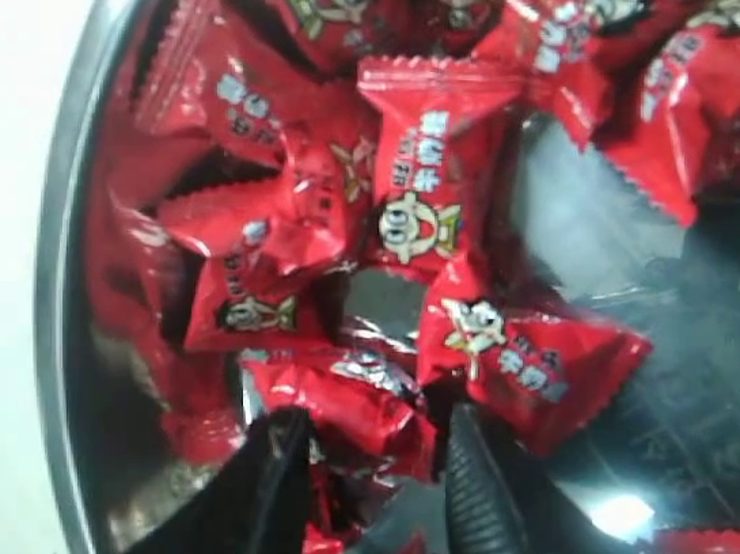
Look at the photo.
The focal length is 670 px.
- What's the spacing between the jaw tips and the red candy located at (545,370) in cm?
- 3.4 cm
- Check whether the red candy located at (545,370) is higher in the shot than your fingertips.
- yes
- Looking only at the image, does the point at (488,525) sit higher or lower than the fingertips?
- lower
